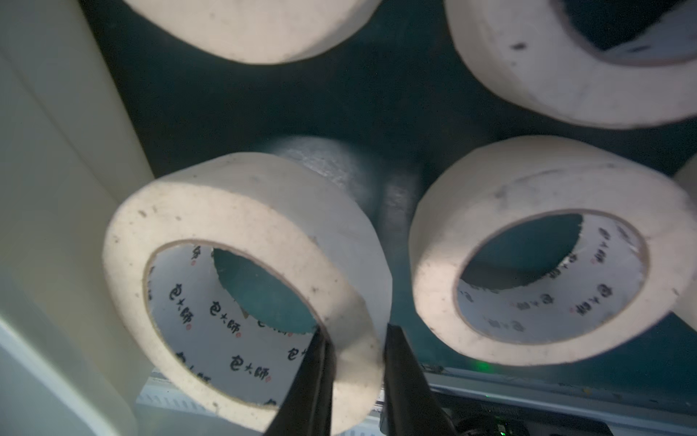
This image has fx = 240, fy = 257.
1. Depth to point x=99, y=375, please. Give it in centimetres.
I'd say 10.9 centimetres.
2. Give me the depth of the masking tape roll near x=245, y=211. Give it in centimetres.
6.8 centimetres from the camera.
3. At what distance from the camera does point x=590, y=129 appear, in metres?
Around 0.116 metres.
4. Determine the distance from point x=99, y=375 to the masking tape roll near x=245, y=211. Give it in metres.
My estimate is 0.115 metres.
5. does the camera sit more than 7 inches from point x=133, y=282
no
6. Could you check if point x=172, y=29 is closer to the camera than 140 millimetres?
yes
